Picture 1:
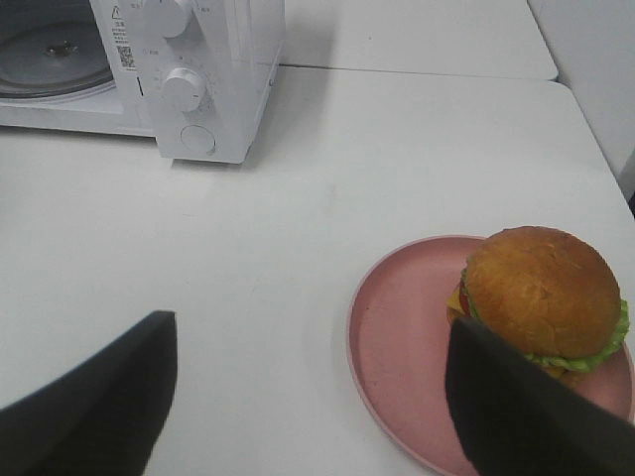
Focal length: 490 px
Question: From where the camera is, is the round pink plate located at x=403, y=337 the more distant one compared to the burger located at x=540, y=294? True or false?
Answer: True.

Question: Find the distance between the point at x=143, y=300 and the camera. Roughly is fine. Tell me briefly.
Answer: The point at x=143, y=300 sits 417 millimeters from the camera.

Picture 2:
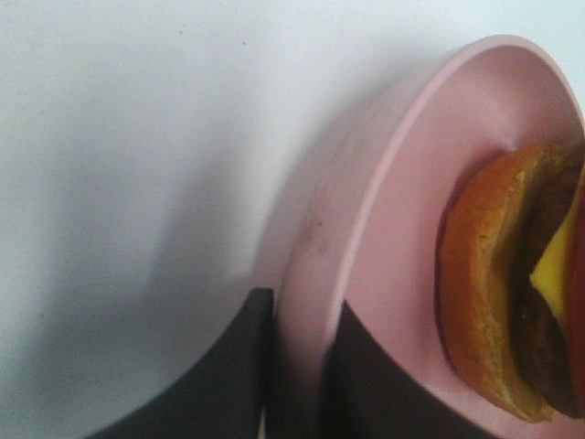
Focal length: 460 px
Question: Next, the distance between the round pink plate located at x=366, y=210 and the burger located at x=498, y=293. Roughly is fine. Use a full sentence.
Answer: The distance separating the round pink plate located at x=366, y=210 and the burger located at x=498, y=293 is roughly 84 millimeters.

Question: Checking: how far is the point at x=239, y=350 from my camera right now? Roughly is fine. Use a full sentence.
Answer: From the viewpoint of this photo, the point at x=239, y=350 is 84 millimeters away.

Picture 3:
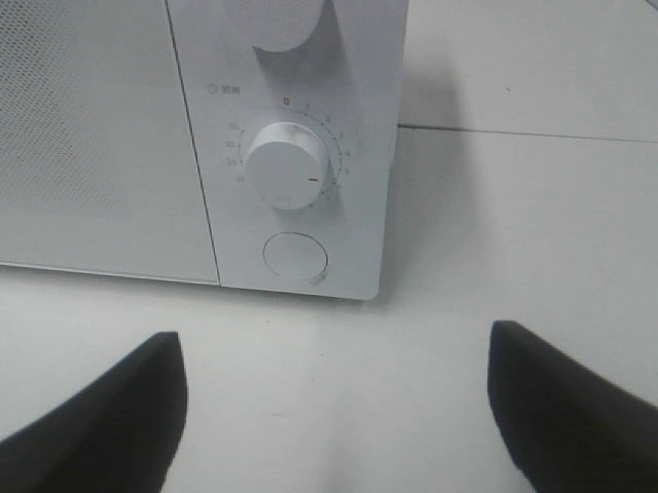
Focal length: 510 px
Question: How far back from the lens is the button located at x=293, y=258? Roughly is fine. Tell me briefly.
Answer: The depth of the button located at x=293, y=258 is 276 millimeters.

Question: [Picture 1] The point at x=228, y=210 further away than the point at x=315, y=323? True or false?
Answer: True.

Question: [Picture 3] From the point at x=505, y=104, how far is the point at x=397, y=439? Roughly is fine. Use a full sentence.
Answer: The estimated distance from the point at x=397, y=439 to the point at x=505, y=104 is 413 millimeters.

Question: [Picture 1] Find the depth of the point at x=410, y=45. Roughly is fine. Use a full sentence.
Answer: From where the picture was taken, the point at x=410, y=45 is about 727 millimeters away.

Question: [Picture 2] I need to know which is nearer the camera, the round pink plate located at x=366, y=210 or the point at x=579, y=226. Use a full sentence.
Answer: The nearer to the camera, of the round pink plate located at x=366, y=210 and the point at x=579, y=226, is the round pink plate located at x=366, y=210.

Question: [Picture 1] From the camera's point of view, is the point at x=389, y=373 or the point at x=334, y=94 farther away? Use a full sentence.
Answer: Of the point at x=334, y=94 and the point at x=389, y=373, the more remote from the camera is the point at x=334, y=94.

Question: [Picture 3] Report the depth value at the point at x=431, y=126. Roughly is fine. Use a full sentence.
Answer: Judging by eye, the point at x=431, y=126 is 496 millimeters from the camera.

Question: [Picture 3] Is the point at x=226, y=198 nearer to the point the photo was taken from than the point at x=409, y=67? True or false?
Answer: True.

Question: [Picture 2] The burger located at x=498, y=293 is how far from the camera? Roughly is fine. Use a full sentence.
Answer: Measured from the camera, the burger located at x=498, y=293 is 154 millimeters away.

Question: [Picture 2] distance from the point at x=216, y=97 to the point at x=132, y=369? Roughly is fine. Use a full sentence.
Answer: Going straight from the point at x=216, y=97 to the point at x=132, y=369 covers 72 millimeters.

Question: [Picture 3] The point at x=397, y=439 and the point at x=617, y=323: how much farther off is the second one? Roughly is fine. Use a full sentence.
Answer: With the point at x=397, y=439 set to zero depth, the point at x=617, y=323 sits at 71 millimeters.

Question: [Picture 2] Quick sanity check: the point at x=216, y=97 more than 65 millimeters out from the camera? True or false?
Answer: True.

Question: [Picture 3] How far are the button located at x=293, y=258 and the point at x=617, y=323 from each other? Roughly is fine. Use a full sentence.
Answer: distance from the button located at x=293, y=258 to the point at x=617, y=323 is roughly 198 millimeters

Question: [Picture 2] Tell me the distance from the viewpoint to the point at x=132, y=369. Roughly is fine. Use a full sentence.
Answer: The point at x=132, y=369 lies at roughly 112 millimeters from the camera.

